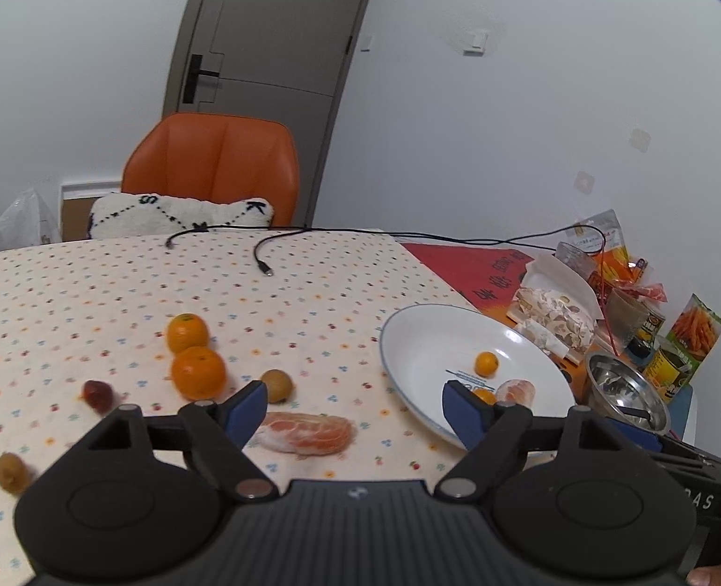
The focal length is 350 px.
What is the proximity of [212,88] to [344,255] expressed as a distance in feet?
4.428

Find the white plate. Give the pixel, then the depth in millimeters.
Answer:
(421, 328), 364 millimeters

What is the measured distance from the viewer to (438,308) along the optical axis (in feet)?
1.264

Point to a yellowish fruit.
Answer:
(11, 471)

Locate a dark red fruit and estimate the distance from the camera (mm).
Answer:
[98, 395], 188 mm

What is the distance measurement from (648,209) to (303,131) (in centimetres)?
158.9

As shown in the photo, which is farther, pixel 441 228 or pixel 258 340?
pixel 441 228

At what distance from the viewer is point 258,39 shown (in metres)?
1.273

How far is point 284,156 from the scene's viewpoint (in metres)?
0.820

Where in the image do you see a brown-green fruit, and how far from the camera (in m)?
[277, 385], 0.253 m

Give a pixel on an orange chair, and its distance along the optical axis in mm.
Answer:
(215, 164), 837 mm

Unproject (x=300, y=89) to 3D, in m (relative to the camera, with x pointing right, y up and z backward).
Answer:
(-0.301, 1.031, -1.527)

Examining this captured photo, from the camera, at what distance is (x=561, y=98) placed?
74.6 centimetres

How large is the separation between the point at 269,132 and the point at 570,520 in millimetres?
961

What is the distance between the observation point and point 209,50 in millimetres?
1187

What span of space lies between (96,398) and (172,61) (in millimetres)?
1592

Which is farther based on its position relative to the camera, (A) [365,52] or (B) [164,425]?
(A) [365,52]

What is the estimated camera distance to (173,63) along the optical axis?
1136 millimetres

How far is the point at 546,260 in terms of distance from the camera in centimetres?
44.6

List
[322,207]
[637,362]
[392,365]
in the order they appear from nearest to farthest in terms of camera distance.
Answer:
[392,365], [637,362], [322,207]

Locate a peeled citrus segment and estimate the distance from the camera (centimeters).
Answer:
[309,431], 21.9 centimeters

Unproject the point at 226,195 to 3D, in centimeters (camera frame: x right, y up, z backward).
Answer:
(-35.7, 26.1, -85.8)

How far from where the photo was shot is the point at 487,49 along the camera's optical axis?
2.989 feet
